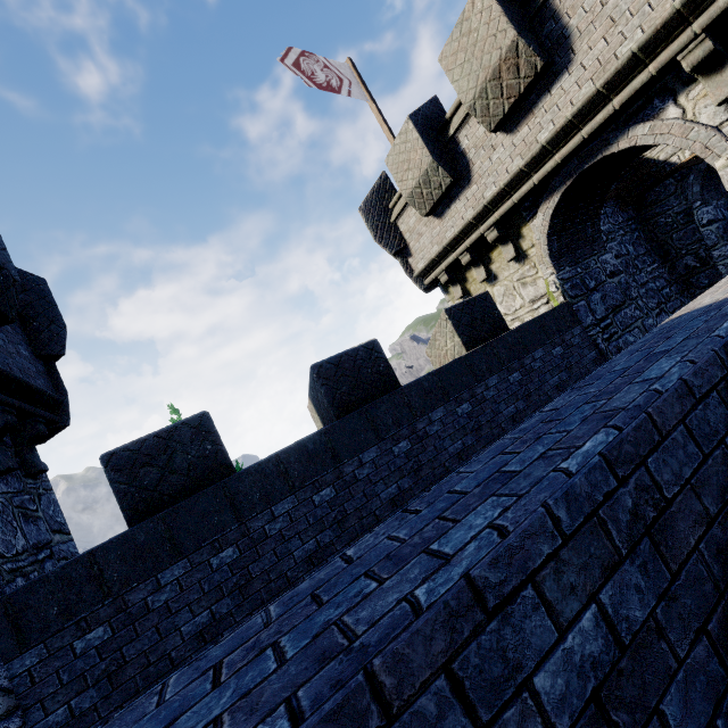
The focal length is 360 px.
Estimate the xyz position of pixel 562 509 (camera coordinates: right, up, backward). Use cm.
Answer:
(87, -63, -159)

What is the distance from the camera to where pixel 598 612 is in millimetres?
1507

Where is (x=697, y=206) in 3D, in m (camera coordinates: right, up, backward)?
(10.44, 4.93, -11.38)

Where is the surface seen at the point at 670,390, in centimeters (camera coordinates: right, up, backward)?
(178, -16, -211)

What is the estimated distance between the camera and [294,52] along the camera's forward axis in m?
9.79

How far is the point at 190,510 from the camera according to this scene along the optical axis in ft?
13.7

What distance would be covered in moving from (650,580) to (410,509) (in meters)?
1.18

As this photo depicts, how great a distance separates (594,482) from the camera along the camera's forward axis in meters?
1.70

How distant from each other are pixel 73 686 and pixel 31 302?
6670 mm

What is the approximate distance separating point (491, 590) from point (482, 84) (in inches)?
317

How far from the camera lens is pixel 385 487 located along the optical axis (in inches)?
200

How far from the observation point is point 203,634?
391cm

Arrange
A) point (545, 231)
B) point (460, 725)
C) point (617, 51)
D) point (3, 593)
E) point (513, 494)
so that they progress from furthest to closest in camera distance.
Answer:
point (545, 231) > point (617, 51) > point (3, 593) > point (513, 494) > point (460, 725)

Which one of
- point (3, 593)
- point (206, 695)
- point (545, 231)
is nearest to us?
point (206, 695)

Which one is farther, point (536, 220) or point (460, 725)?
point (536, 220)

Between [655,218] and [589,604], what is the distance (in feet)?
50.6

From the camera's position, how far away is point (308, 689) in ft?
3.69

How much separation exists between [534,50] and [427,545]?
7.62 metres

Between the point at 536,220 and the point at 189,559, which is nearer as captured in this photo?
the point at 189,559

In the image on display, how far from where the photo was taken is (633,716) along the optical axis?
143cm

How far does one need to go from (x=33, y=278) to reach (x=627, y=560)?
9.99m

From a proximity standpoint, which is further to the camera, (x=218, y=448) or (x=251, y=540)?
(x=218, y=448)

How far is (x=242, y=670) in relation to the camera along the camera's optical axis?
4.66 ft
